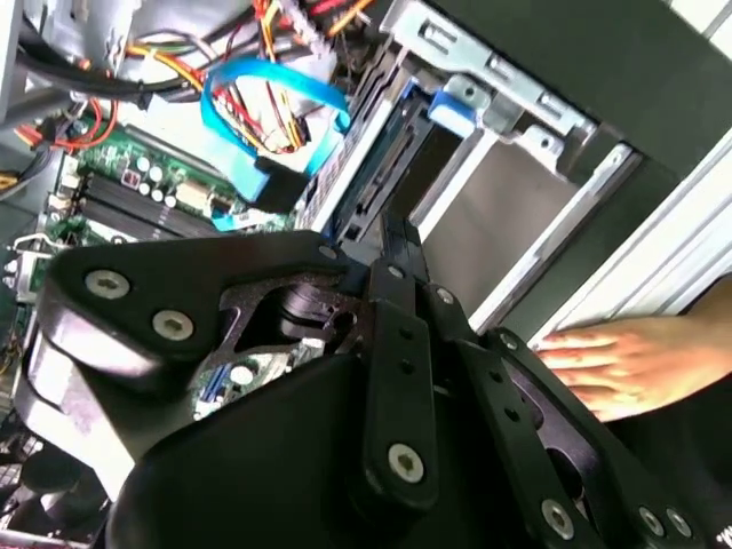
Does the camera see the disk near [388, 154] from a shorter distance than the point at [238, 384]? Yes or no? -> Yes
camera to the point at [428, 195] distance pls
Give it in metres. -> 0.182
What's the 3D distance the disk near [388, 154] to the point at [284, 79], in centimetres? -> 5.6
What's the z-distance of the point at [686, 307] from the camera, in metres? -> 0.422
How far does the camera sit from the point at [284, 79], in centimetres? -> 18.7
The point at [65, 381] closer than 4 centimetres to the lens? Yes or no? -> No
